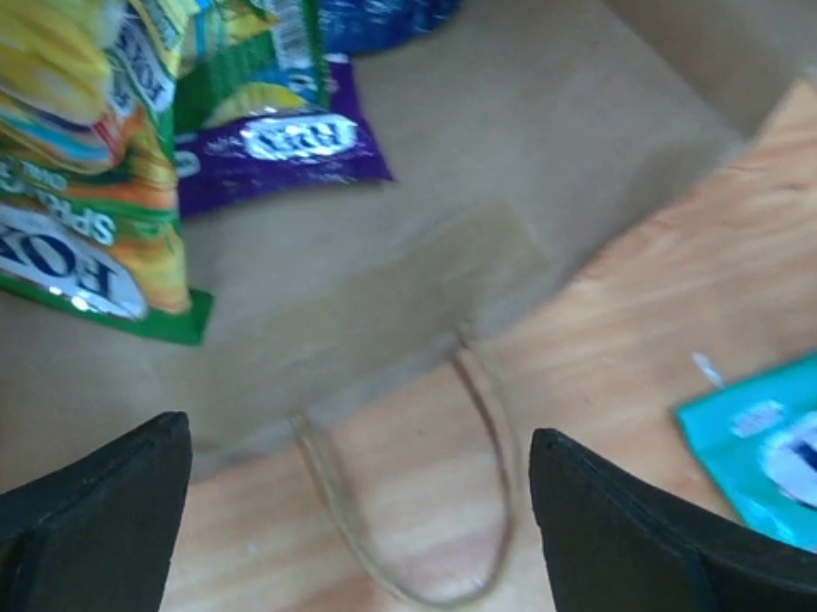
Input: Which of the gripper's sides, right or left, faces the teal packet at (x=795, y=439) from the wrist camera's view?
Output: right
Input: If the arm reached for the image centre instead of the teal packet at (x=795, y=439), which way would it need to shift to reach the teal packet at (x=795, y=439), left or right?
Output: right
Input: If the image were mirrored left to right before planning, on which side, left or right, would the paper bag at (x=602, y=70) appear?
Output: left
